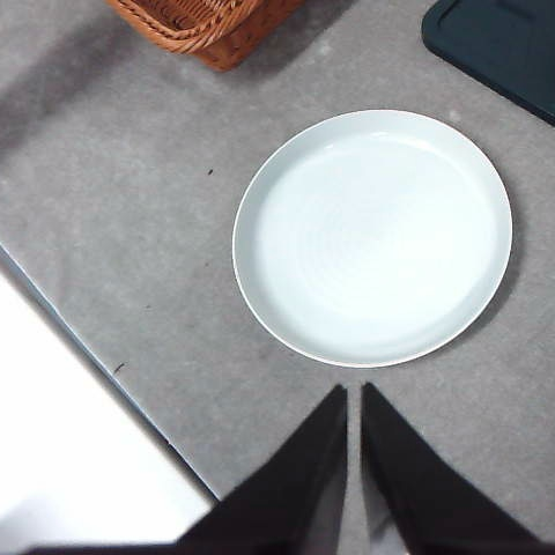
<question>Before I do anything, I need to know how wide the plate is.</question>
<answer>7.3 inches wide.</answer>
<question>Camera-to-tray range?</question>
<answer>It's 14.9 inches away.</answer>
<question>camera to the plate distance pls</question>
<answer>Somewhere near 14.1 inches.</answer>
